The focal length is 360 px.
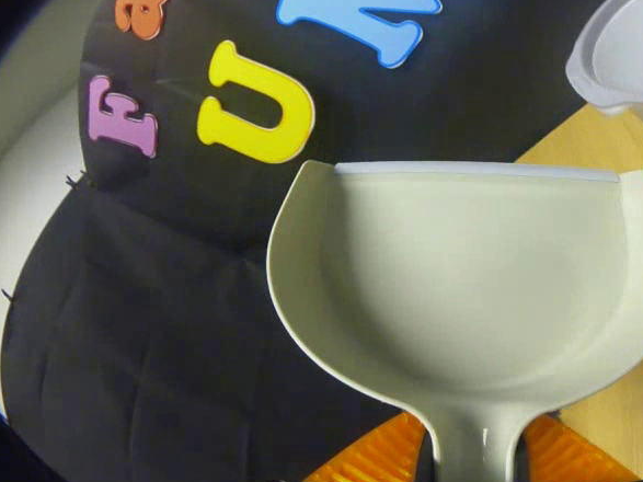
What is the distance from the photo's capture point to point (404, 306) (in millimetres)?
162

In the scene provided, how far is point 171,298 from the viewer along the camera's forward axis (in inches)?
42.42

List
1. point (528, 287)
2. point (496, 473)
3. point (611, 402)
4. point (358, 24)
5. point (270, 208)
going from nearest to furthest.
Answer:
point (496, 473) → point (528, 287) → point (611, 402) → point (358, 24) → point (270, 208)

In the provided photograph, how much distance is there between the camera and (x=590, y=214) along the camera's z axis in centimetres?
13.9

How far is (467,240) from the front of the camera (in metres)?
0.162

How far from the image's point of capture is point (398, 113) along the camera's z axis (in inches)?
25.77

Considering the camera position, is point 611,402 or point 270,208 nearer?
point 611,402

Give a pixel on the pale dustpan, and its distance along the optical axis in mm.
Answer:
(477,276), 154 mm

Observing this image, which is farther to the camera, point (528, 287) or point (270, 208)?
point (270, 208)

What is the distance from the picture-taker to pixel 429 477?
8.0cm

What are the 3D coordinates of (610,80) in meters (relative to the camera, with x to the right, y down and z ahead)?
(0.188, -0.140, 0.161)

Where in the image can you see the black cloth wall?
(137,320)

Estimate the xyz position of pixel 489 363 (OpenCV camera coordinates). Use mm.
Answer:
(71, 63, 134)

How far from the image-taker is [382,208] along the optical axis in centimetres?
18.6

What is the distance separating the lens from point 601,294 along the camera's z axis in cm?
12.3

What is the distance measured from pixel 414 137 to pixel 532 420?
2.275 feet

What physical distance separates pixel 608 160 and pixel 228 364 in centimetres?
117.0

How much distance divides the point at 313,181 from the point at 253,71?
1.911 ft

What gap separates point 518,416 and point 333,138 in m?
0.720
